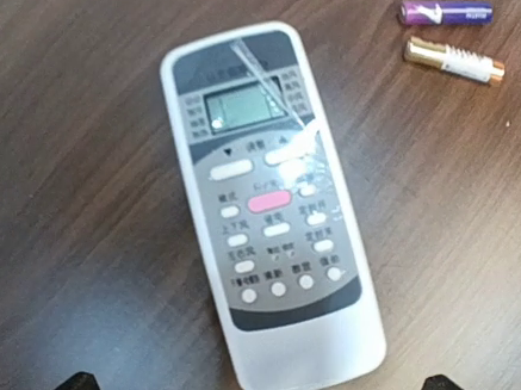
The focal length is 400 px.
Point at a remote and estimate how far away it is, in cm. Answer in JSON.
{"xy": [265, 185], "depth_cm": 13.4}
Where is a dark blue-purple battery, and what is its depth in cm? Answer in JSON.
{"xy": [419, 12], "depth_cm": 14.4}
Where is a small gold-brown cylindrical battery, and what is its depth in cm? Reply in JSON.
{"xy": [440, 56], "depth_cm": 14.3}
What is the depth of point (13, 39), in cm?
16.6
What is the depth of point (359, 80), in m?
0.152
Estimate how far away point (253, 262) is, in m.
0.131
